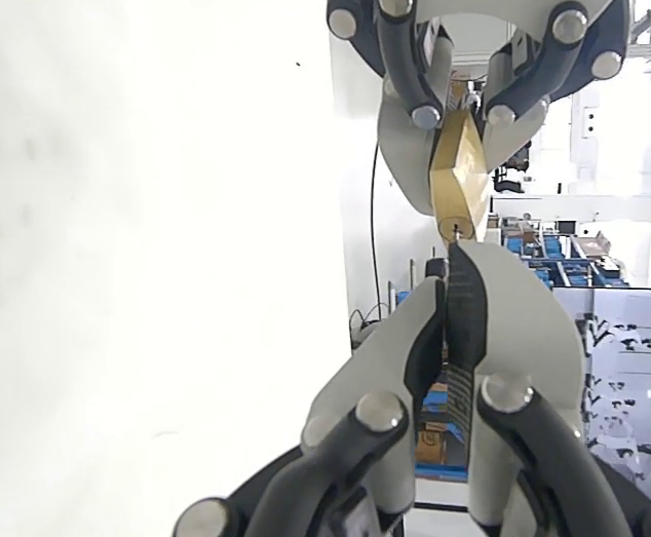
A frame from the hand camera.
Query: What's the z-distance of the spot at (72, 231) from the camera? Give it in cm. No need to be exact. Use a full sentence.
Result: The estimated depth of the spot at (72, 231) from the camera is 24 cm.
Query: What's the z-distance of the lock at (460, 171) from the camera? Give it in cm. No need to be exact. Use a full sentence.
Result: The estimated depth of the lock at (460, 171) from the camera is 14 cm.
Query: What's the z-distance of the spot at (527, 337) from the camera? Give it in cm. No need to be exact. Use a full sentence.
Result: The estimated depth of the spot at (527, 337) from the camera is 9 cm.
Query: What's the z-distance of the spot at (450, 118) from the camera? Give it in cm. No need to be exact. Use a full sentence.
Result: The estimated depth of the spot at (450, 118) from the camera is 14 cm.
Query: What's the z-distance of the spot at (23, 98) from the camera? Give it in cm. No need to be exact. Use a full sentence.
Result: The estimated depth of the spot at (23, 98) from the camera is 22 cm.
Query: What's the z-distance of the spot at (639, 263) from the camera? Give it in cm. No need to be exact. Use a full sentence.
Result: The estimated depth of the spot at (639, 263) from the camera is 615 cm.
